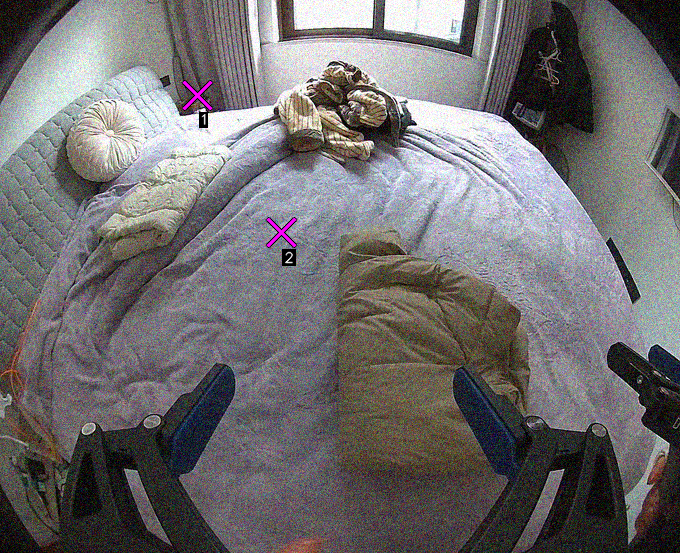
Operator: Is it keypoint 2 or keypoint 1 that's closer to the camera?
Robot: Keypoint 2.
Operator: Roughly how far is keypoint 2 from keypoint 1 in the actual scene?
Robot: 72.1 in.
